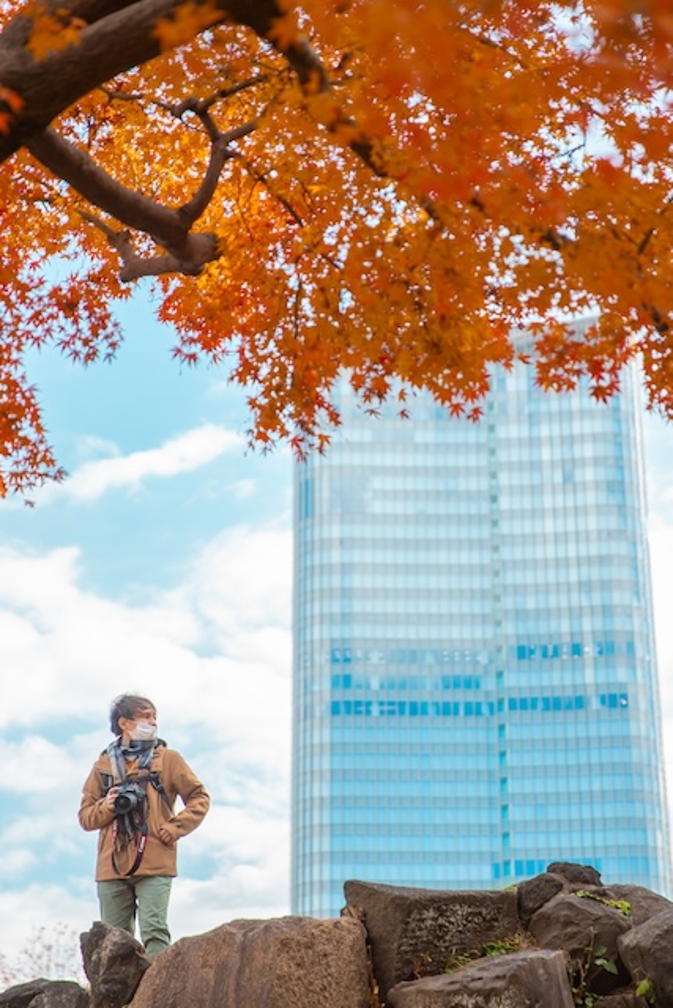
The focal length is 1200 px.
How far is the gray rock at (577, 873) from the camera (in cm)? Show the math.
Opposite edges: (546, 870), (601, 877)
Actual size ≈ 40.3 cm
Size in the image = √((601 − 546)² + (877 − 870)²) = 55 px
Distance = focal length × actual size / size in the image = 1200 × 40.3 / 55 = 879.3 cm
